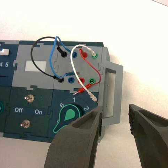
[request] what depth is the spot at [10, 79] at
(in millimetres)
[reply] 360 millimetres.
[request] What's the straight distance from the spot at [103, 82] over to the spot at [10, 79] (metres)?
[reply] 0.208 metres.
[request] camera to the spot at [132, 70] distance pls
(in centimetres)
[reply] 37.4 centimetres.
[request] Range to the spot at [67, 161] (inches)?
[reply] 2.8 inches.
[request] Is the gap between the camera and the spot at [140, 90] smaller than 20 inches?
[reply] Yes.
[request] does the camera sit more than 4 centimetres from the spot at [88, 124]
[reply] Yes.
